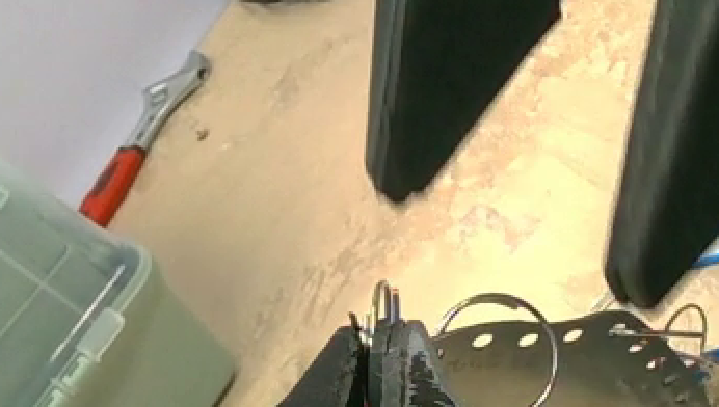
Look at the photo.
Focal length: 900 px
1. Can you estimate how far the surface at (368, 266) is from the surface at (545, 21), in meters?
0.403
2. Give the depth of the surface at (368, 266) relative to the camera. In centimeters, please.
56.8
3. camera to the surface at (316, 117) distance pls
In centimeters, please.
70.9
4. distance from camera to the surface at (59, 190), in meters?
0.838
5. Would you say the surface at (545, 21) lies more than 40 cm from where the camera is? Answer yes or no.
No
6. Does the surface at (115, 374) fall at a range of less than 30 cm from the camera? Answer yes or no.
No
